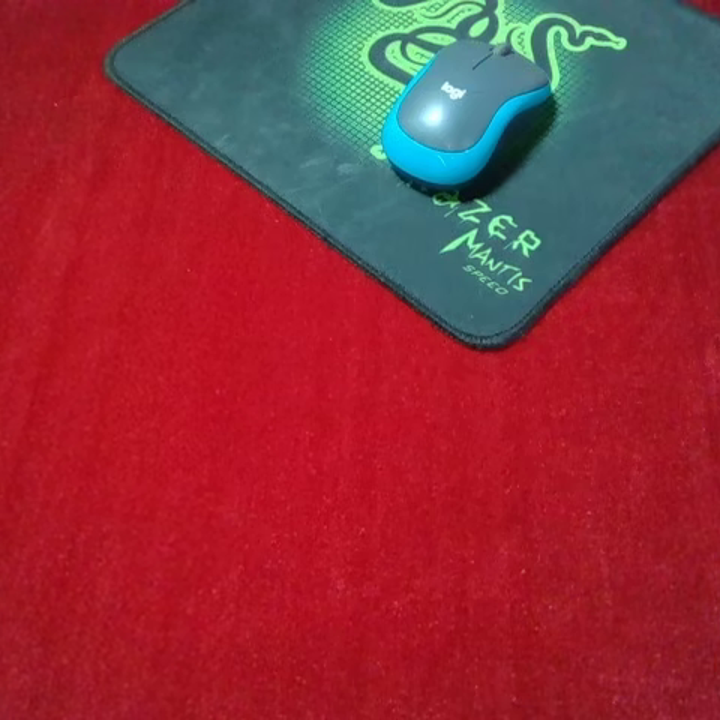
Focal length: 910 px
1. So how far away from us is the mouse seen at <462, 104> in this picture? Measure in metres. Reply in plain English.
The estimated depth of the mouse seen at <462, 104> from the camera is 0.420 metres.
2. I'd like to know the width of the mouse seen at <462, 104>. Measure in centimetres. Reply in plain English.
For the mouse seen at <462, 104>, the width is 5.2 centimetres.
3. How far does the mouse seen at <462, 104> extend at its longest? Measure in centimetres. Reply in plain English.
The estimate for the length of the mouse seen at <462, 104> is 8.2 centimetres.
